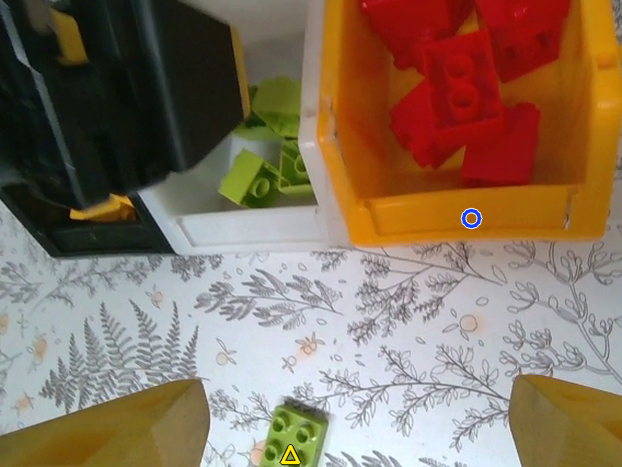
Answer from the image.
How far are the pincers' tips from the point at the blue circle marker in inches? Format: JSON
{"estimate_in": 5.0}
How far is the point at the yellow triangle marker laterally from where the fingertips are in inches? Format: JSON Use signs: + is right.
{"right_in": -1.4}
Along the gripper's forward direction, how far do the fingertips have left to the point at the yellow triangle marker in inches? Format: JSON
{"estimate_in": 3.7}
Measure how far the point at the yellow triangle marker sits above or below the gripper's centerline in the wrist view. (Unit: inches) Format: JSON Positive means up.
{"up_in": -5.5}
